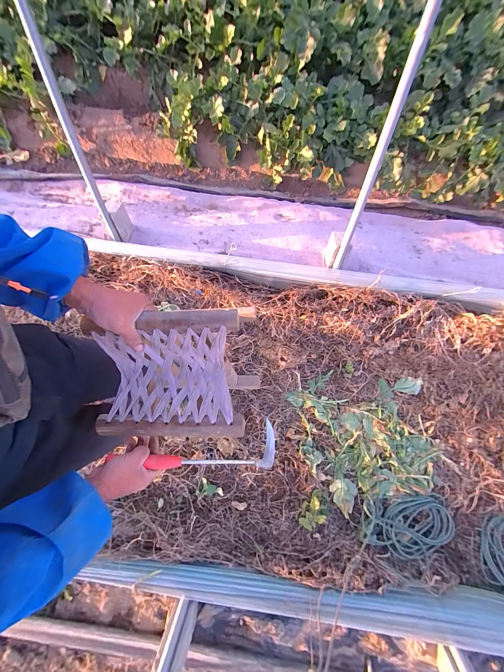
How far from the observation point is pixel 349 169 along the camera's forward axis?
1453 mm

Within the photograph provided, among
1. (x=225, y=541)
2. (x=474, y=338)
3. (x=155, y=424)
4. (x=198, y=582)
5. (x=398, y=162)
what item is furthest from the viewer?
(x=398, y=162)

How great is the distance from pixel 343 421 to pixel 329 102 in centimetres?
161.9

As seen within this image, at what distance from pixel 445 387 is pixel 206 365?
120.4cm

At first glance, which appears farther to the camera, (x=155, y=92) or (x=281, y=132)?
(x=155, y=92)

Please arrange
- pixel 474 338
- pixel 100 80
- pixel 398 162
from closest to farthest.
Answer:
pixel 474 338 → pixel 398 162 → pixel 100 80

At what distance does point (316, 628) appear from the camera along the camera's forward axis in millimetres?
880

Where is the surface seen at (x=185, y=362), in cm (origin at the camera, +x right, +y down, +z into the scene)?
(-12.5, 5.0, 47.0)

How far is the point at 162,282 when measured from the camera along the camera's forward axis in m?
1.21

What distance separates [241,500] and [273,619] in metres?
0.38

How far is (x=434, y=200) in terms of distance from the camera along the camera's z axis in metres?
1.47

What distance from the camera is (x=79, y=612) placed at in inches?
36.98

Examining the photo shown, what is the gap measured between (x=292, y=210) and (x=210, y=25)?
96.7 centimetres

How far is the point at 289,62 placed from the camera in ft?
4.20

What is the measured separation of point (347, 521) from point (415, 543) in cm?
26.4

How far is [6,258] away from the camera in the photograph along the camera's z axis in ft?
1.05

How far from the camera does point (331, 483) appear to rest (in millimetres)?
1095

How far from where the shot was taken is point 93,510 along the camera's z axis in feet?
1.21

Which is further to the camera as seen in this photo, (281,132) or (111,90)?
(111,90)

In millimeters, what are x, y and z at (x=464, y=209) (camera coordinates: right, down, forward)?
(1282, -761, 1484)

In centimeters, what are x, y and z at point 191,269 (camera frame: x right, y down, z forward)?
(-27.9, -31.1, 116.5)

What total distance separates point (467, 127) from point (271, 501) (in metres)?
2.05

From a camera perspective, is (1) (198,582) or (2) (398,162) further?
(2) (398,162)
